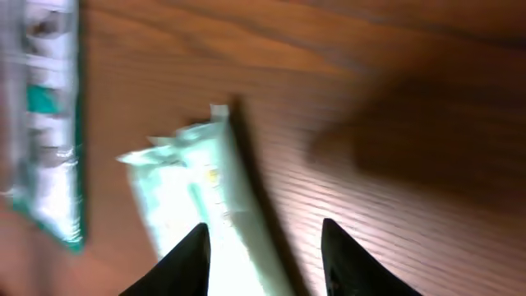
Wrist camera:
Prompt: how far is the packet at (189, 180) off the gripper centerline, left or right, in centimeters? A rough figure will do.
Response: left 4 centimetres

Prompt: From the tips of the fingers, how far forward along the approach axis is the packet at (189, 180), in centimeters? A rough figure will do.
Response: approximately 5 centimetres

